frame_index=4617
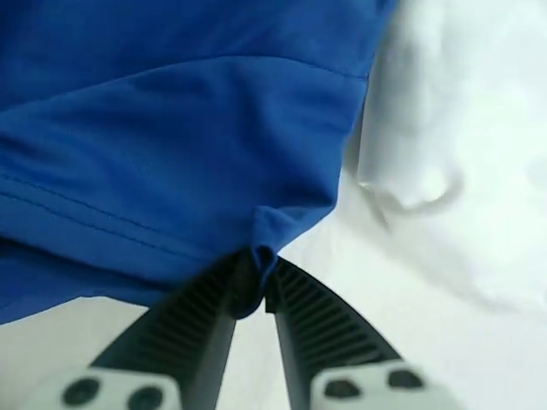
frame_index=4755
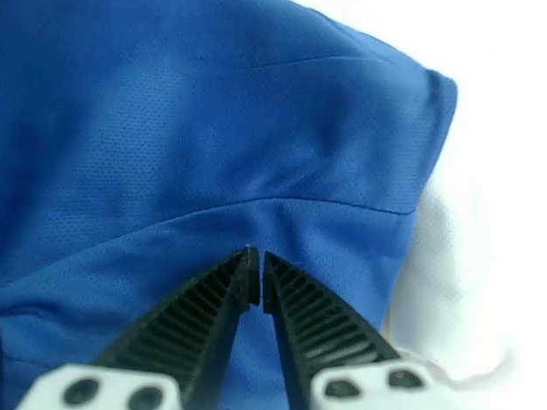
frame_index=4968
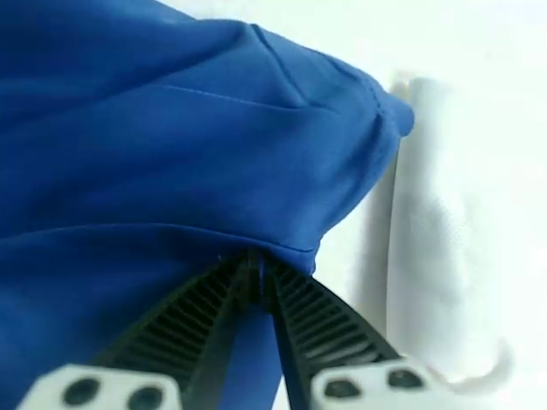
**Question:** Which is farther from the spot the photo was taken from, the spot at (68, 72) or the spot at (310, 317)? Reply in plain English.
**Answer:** Measured from the camera, the farther of the spot at (68, 72) and the spot at (310, 317) is the spot at (68, 72).

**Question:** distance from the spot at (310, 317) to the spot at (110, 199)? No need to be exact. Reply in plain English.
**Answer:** The direct distance between the spot at (310, 317) and the spot at (110, 199) works out to 8 cm.

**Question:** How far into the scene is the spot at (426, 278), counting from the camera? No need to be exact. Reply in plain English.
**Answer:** Along the camera's viewing axis, the spot at (426, 278) is 13 cm out.

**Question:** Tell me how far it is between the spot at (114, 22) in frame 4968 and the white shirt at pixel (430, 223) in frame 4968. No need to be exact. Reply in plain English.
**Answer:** The vector from the spot at (114, 22) in frame 4968 to the white shirt at pixel (430, 223) in frame 4968 has a length of 12 cm.

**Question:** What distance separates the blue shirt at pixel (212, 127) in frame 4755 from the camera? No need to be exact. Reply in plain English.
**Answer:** The scene depth at the blue shirt at pixel (212, 127) in frame 4755 is 13 cm.

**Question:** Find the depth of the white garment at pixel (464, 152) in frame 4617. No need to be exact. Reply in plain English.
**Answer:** The camera is separated from the white garment at pixel (464, 152) in frame 4617 by 14 cm.

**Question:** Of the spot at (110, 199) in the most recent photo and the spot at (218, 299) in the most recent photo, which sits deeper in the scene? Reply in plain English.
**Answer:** Between the spot at (110, 199) in the most recent photo and the spot at (218, 299) in the most recent photo, the object deeper in the scene is the spot at (110, 199) in the most recent photo.

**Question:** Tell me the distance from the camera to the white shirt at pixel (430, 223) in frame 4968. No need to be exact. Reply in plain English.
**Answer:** Along the camera's viewing axis, the white shirt at pixel (430, 223) in frame 4968 is 14 cm out.

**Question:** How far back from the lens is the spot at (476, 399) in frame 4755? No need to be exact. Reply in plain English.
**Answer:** From the lens, the spot at (476, 399) in frame 4755 is about 12 cm away.

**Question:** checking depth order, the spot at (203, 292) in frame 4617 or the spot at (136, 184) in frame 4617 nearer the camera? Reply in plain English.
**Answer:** For the spot at (203, 292) in frame 4617 versus the spot at (136, 184) in frame 4617, closer to the camera is the spot at (203, 292) in frame 4617.

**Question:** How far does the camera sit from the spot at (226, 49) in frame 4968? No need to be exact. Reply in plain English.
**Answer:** Looking through the camera, the spot at (226, 49) in frame 4968 is about 14 cm away.

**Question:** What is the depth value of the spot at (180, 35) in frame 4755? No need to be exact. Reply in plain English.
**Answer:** Measured from the camera, the spot at (180, 35) in frame 4755 is 13 cm away.

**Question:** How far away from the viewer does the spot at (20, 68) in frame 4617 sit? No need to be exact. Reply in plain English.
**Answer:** The distance between the lens and the spot at (20, 68) in frame 4617 is 14 cm.

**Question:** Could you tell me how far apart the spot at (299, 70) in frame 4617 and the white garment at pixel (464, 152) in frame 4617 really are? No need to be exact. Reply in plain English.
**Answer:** Going straight from the spot at (299, 70) in frame 4617 to the white garment at pixel (464, 152) in frame 4617 covers 7 cm.

